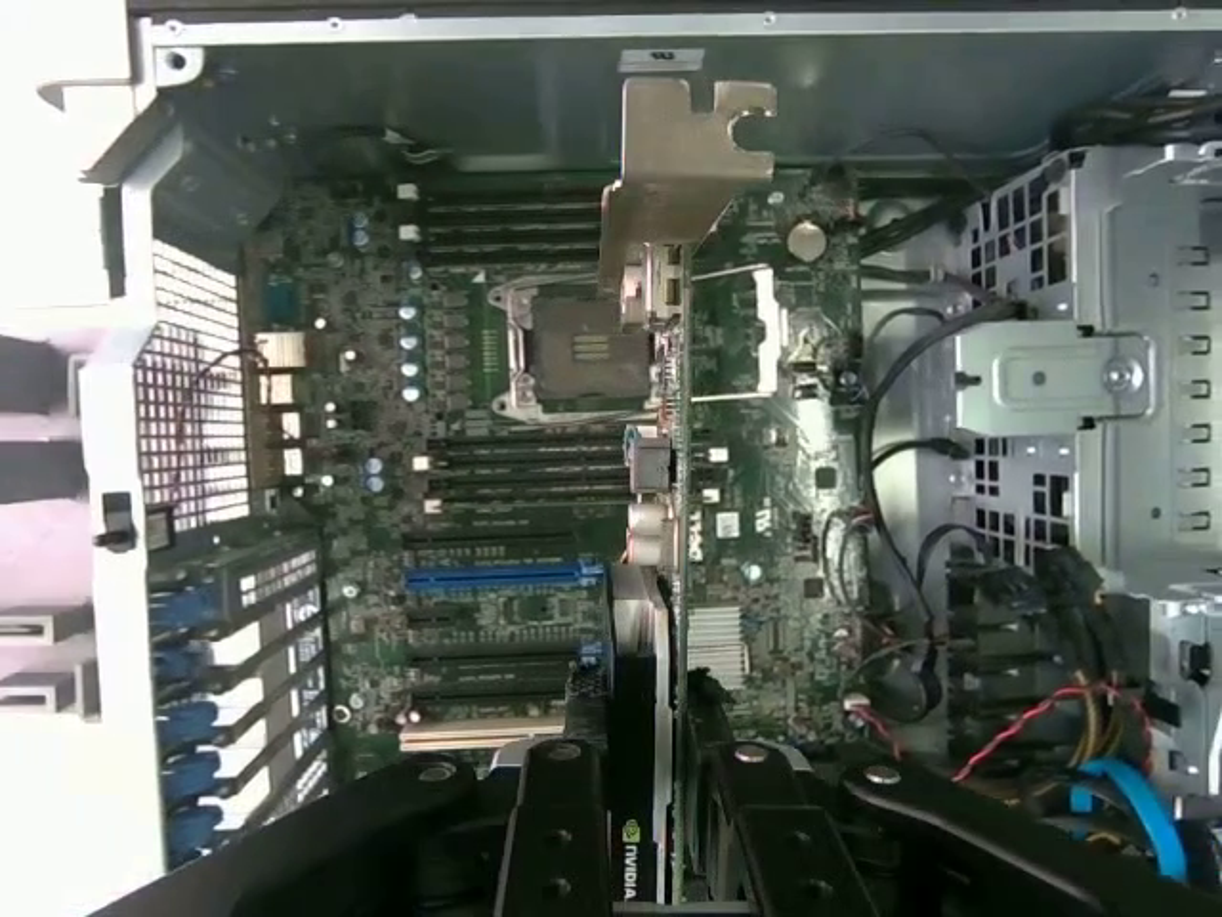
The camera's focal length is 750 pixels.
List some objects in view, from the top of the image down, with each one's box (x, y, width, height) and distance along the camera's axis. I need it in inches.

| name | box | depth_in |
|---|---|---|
| green computer motherboard | [246, 170, 619, 606] | 15.2 |
| black cable | [859, 290, 163, 335] | 12.8 |
| black cable | [170, 346, 99, 158] | 11.8 |
| black cable | [871, 437, 101, 33] | 16.0 |
| blue expansion slot | [405, 560, 198, 32] | 15.2 |
| blue expansion slot | [149, 588, 69, 42] | 10.6 |
| blue expansion slot | [153, 646, 55, 36] | 10.6 |
| blue expansion slot | [157, 701, 61, 52] | 10.6 |
| blue expansion slot | [162, 751, 58, 55] | 10.6 |
| blue expansion slot | [166, 806, 57, 61] | 10.6 |

